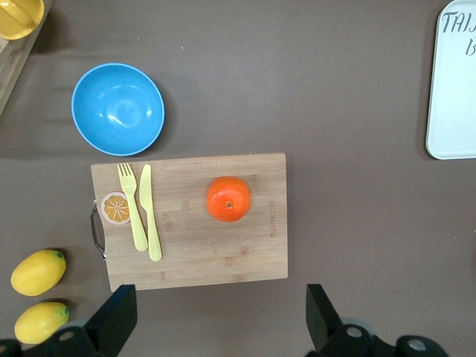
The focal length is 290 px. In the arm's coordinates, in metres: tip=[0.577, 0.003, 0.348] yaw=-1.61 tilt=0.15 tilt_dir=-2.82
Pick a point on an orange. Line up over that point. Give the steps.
Orange: at (228, 198)
Going straight down, the gripper lands at: (223, 172)
Error right in the image ≈ 0.008 m
Error up in the image ≈ -0.029 m
Image right, in the arm's axes = (cos(yaw), sin(yaw)) = (cos(-1.61), sin(-1.61)) = (-0.039, -0.999)
Image up, in the arm's axes = (-sin(yaw), cos(yaw)) = (0.999, -0.039)
Move = error right × image right + error up × image up = 0.008 × (-0.039, -0.999) + (-0.029) × (0.999, -0.039) = (-0.029, -0.007) m
Target = tip + move = (0.577, 0.003) + (-0.029, -0.007) = (0.548, -0.004) m
Length of the move = √((-0.029)² + (-0.007)²) = 0.030 m
Already lined up (within 0.02 m)? 0.030 ≥ 0.02, so no
